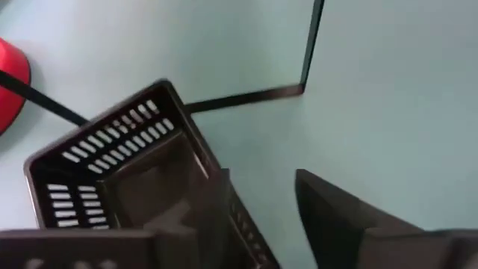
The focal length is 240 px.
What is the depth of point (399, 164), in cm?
17.7
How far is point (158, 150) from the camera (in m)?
0.201
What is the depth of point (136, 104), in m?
0.159
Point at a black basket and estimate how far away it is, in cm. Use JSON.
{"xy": [145, 131], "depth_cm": 18.1}
